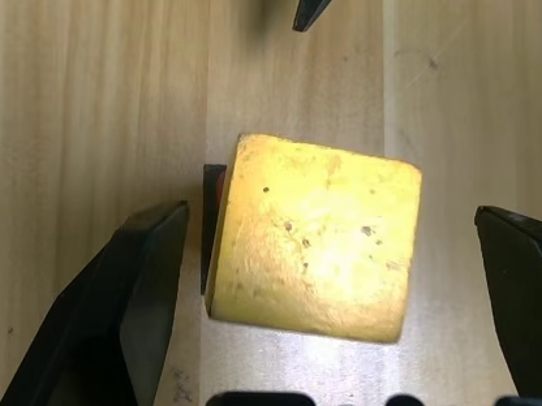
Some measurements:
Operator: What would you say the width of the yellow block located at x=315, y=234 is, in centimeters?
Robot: The yellow block located at x=315, y=234 measures 3.8 cm across.
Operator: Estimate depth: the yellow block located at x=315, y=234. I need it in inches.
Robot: The yellow block located at x=315, y=234 has a depth from the camera of 3.9 in.
